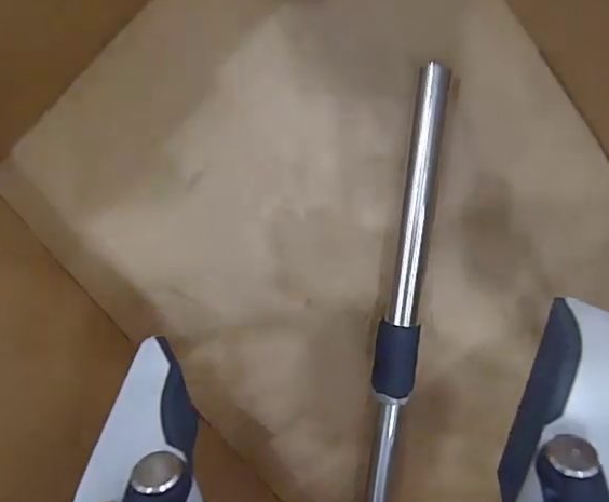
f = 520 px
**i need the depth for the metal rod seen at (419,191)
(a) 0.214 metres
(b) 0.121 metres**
a

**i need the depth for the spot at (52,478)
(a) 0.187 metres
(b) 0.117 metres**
a

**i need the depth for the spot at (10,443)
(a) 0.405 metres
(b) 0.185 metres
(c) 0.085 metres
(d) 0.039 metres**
b

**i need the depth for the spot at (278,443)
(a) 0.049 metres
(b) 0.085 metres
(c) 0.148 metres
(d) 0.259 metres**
d

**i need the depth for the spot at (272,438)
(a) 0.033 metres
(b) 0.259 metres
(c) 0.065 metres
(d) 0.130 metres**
b

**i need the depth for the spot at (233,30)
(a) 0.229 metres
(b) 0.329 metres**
a

